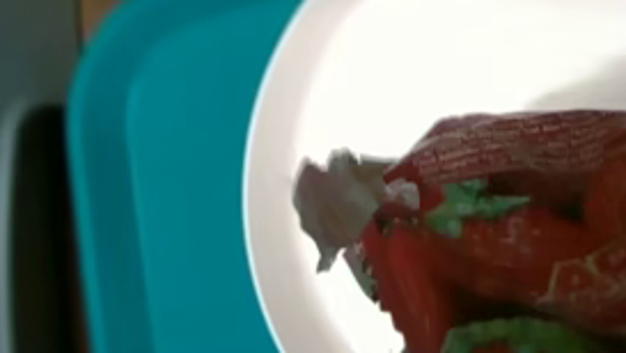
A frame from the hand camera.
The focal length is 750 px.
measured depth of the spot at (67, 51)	0.314 m
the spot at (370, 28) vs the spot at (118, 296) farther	The spot at (118, 296)
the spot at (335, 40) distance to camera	0.238 m
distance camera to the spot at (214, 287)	0.284 m
